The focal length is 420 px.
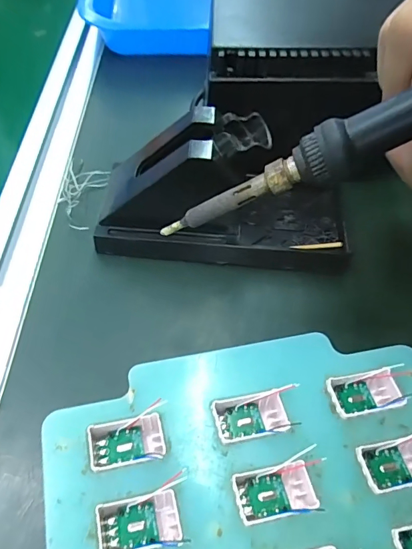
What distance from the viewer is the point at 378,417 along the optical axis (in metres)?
0.19

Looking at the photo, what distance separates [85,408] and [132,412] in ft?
0.07

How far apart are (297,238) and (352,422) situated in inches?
5.20

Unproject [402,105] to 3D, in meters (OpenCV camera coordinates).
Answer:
(0.069, -0.058, 0.161)

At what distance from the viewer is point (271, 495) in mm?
168

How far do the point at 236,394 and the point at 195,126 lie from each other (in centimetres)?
15.2

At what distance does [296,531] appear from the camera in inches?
6.06

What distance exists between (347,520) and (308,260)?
150 mm

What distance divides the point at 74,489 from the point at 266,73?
0.25 meters

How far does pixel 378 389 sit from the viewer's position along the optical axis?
205 millimetres

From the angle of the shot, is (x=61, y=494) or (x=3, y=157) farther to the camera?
(x=3, y=157)

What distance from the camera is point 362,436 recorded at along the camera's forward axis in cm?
18.0

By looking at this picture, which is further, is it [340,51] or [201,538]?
[340,51]

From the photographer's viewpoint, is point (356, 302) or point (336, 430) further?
point (356, 302)

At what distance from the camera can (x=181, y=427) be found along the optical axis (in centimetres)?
17.5

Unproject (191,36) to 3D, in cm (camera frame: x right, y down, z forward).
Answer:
(-1.5, -20.6, 39.5)

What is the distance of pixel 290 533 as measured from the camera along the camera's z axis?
0.503 feet

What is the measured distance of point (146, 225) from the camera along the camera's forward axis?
0.27 metres

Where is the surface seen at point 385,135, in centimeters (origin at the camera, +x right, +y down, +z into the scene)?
(6.5, -4.9, 16.4)

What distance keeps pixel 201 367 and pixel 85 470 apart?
0.07 m

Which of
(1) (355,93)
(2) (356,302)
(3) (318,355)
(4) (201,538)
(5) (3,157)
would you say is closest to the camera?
(4) (201,538)

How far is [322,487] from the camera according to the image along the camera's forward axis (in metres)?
0.17

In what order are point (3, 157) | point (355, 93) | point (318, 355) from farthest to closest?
point (3, 157) → point (355, 93) → point (318, 355)
